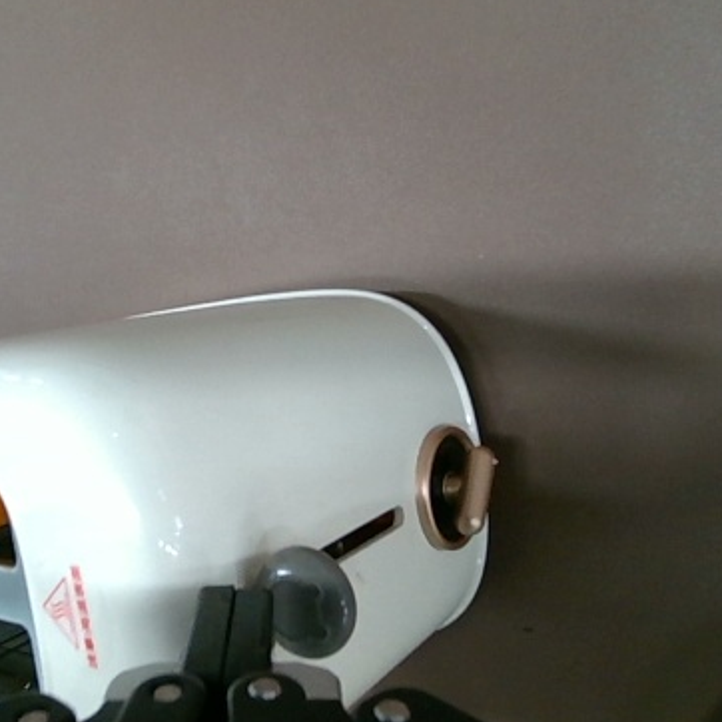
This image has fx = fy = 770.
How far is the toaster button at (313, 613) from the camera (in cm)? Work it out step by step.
Actual size ≈ 2.4 cm
Endpoints: (295, 548), (326, 657)
Size in the image = √((326 - 295)² + (657 - 548)²) = 113 px
Distance from the camera = focal length × actual size / size in the image = 770 × 2.4 / 113 = 16.4 cm
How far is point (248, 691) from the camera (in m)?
0.110
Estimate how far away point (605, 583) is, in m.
0.264
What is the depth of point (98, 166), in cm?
39.2
